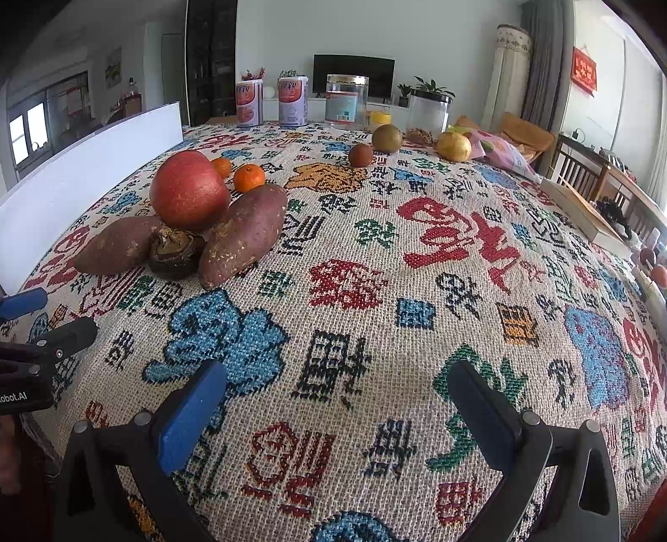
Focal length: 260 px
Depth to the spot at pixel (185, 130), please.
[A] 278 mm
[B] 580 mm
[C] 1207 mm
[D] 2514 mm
B
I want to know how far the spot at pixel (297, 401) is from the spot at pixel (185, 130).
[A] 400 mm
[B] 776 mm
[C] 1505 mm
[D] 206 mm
B
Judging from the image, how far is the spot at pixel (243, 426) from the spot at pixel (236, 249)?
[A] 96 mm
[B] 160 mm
A
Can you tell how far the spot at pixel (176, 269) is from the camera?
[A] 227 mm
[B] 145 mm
B
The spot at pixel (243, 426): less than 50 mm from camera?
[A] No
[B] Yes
A
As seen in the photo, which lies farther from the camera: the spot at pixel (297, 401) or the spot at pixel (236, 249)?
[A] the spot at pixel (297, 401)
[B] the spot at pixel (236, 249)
B
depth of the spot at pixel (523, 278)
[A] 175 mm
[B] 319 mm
A
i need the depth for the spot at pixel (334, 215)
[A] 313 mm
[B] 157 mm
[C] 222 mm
C
